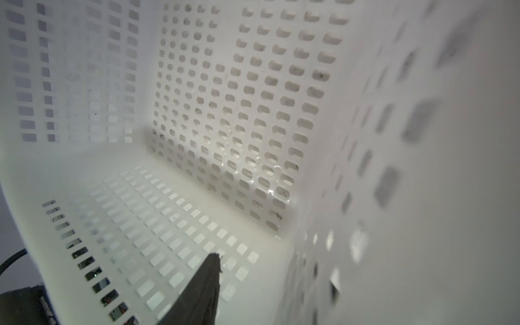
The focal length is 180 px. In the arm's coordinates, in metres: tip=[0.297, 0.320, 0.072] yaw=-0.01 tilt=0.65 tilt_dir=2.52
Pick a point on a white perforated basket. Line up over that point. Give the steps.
White perforated basket: at (300, 137)
Spot straight below the gripper: (289, 223)
Error right in the image ≈ 0.005 m
Error up in the image ≈ 0.060 m
Image right, in the arm's axes = (cos(yaw), sin(yaw)) = (cos(-0.01), sin(-0.01)) = (1.000, -0.010)
Image up, in the arm's axes = (-sin(yaw), cos(yaw)) = (0.010, 1.000)
Move = error right × image right + error up × image up = 0.005 × (1.000, -0.010) + 0.060 × (0.010, 1.000) = (0.006, 0.060) m
Goal = tip + move = (0.297, 0.320) + (0.006, 0.060) = (0.303, 0.380) m
Length of the move = √(0.006² + 0.060²) = 0.060 m
Already lined up (within 0.02 m)? 0.060 ≥ 0.02, so no
